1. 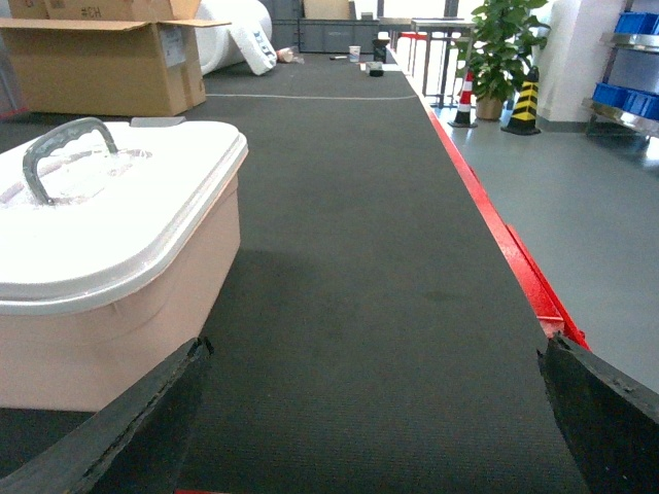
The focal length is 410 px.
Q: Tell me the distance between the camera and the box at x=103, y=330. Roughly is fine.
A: The box at x=103, y=330 sits about 0.27m away.
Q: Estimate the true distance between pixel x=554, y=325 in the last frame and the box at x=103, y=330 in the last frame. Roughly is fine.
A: ~0.42m
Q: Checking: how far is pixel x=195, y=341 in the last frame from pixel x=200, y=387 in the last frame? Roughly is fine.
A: Around 0.01m, point to point.
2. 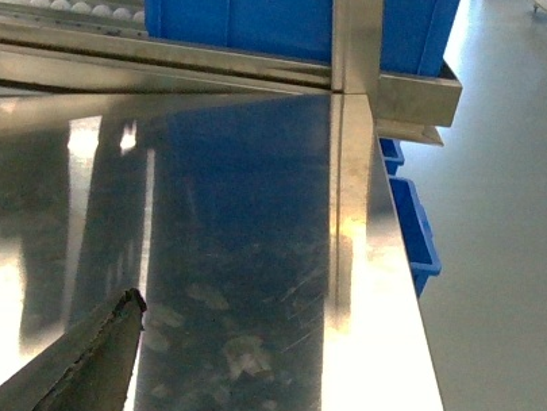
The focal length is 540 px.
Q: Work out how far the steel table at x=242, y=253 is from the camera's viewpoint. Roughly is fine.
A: 0.46m from the camera.
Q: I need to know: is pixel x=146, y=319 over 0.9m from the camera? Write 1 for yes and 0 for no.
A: 0
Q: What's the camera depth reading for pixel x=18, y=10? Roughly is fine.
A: 0.93m or so.
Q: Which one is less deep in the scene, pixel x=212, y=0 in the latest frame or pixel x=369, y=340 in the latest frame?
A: Pixel x=369, y=340 in the latest frame, I think.
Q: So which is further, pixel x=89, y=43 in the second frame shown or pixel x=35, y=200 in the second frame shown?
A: That would be pixel x=89, y=43 in the second frame shown.
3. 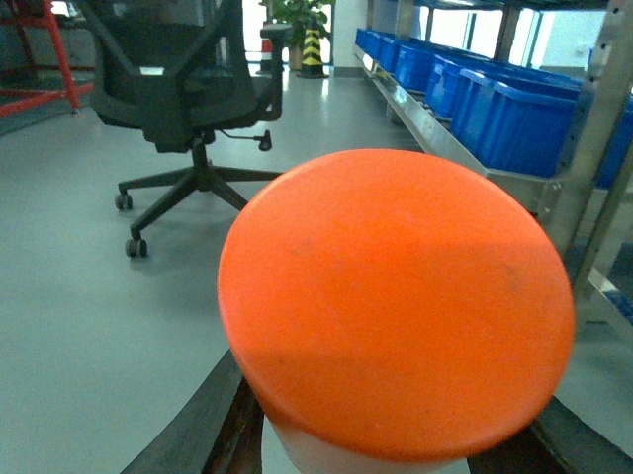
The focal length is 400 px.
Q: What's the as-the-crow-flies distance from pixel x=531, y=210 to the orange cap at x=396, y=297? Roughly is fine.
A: Best guess: 0.89m.
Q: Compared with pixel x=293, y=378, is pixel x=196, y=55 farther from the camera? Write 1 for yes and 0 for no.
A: 1
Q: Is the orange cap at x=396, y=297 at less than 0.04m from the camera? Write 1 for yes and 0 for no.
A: 0
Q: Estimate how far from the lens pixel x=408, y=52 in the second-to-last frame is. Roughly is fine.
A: Roughly 0.79m from the viewpoint.
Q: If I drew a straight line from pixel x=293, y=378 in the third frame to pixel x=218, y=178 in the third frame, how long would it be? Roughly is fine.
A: approx 1.37m
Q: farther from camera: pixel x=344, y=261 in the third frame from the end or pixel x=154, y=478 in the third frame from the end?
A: Pixel x=344, y=261 in the third frame from the end is further.
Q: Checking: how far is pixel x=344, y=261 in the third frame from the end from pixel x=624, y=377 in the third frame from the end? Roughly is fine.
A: roughly 0.47m
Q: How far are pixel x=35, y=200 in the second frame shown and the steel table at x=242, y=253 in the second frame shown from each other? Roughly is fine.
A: Somewhere around 0.22m.
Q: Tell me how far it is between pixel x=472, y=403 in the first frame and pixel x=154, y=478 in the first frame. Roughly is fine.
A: Around 0.32m, point to point.
